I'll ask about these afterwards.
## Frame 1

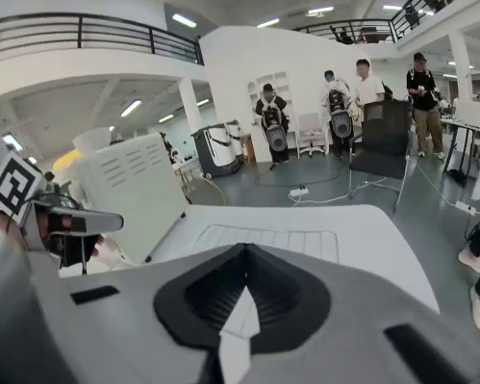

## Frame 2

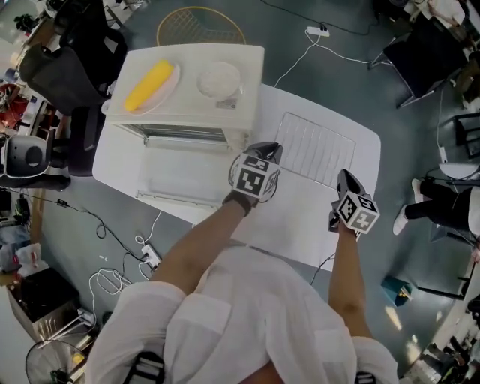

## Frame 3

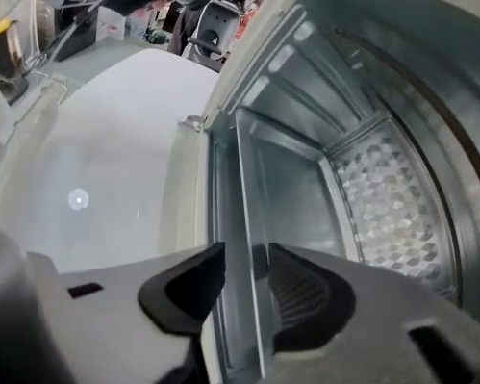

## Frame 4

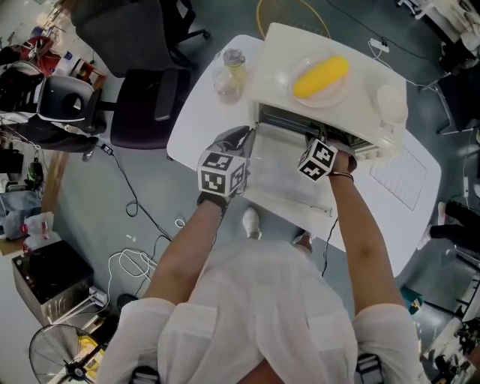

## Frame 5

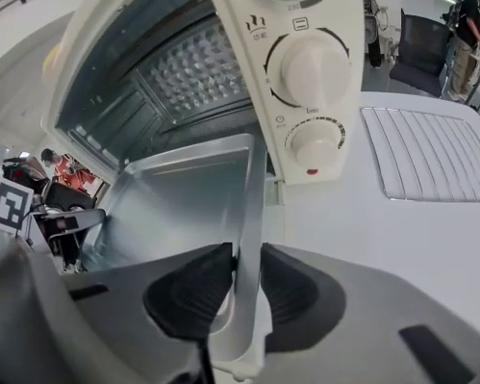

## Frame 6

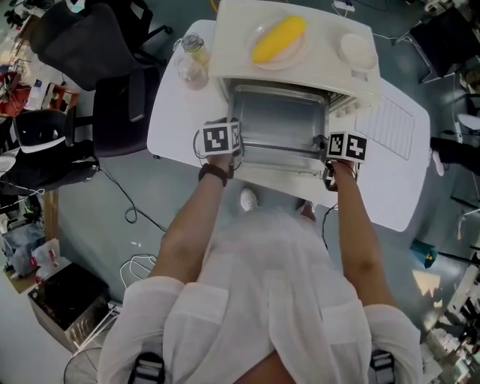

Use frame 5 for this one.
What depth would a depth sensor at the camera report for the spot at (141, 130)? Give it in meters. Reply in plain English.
Along the camera's viewing axis, the spot at (141, 130) is 0.30 m out.
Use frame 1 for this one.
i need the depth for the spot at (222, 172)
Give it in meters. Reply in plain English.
The spot at (222, 172) has a depth from the camera of 3.04 m.
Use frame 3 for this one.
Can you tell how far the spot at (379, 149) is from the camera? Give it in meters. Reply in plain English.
Seen from the camera, the spot at (379, 149) lies at a depth of 0.18 m.
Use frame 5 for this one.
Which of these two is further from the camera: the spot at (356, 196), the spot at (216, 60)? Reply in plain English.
Ranking the spot at (356, 196) and the spot at (216, 60) by depth, the farther comes out as the spot at (216, 60).
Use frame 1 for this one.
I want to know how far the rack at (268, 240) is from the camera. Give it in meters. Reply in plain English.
The rack at (268, 240) has a depth from the camera of 0.32 m.
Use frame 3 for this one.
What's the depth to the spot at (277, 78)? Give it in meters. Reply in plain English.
In camera coordinates, the spot at (277, 78) has a depth of 0.12 m.
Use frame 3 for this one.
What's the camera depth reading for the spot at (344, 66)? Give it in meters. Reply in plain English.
The scene depth at the spot at (344, 66) is 0.10 m.
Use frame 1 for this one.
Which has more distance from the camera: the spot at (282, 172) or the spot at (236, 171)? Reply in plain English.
From the camera's viewpoint, the farther of the spot at (236, 171) and the spot at (282, 172) is the spot at (236, 171).
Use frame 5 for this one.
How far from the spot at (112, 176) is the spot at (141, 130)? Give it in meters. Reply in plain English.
The vector from the spot at (141, 130) to the spot at (112, 176) has a length of 0.14 m.
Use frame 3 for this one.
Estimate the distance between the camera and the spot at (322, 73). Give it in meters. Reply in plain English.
Measured from the camera, the spot at (322, 73) is 0.11 m away.
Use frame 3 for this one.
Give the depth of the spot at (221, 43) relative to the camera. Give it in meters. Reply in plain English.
The scene depth at the spot at (221, 43) is 1.14 m.
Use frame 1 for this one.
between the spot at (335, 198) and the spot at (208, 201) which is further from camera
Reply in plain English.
Looking at the spot at (335, 198) and the spot at (208, 201), the one further back is the spot at (208, 201).
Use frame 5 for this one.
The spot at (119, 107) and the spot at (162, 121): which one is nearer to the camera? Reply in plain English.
Comparing the spot at (119, 107) and the spot at (162, 121), the smaller distance from the camera belongs to the spot at (119, 107).
